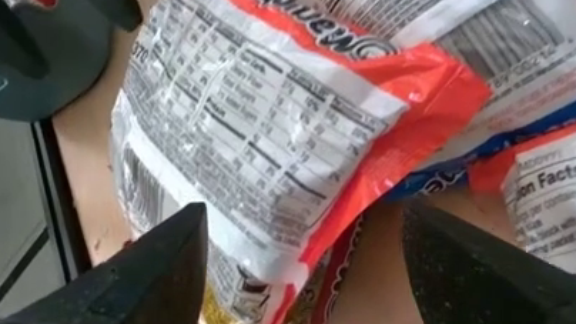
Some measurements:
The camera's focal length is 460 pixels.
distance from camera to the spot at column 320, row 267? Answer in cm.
It's about 16.2 cm away.

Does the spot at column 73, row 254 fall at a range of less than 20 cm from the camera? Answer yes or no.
No.

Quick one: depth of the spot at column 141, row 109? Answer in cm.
Roughly 16.2 cm.

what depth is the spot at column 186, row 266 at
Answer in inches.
Around 3.1 in.

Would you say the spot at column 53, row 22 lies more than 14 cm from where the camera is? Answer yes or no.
Yes.

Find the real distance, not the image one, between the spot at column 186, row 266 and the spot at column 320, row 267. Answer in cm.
About 9.0 cm apart.

